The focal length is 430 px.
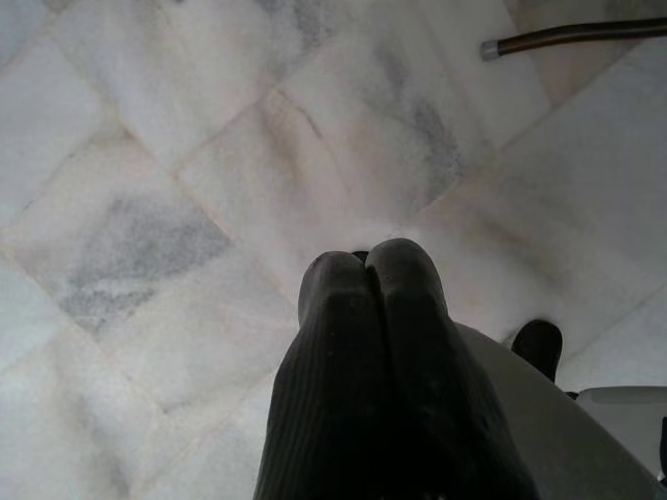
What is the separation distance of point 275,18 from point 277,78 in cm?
8.9

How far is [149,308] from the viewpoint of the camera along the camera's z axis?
2.043 feet

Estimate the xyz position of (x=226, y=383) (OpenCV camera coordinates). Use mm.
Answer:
(-165, 199, 628)

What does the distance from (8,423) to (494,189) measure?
0.800 metres

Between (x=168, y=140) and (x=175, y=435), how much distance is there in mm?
440

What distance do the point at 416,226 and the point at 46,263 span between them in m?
0.549

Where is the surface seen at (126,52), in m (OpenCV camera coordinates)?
(-0.307, -0.288, 0.610)

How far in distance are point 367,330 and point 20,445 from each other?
784 mm

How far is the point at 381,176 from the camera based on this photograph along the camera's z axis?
62.1 cm

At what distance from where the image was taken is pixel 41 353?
2.040ft

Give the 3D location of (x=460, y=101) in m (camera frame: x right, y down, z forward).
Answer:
(0.181, -0.219, 0.621)

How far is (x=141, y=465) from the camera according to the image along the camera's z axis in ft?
2.067

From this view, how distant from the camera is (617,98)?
0.626 metres

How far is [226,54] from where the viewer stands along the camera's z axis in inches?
24.16

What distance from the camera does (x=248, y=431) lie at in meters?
0.631

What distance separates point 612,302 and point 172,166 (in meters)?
0.684

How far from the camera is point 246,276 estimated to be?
0.622 meters

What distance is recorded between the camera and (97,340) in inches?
24.53
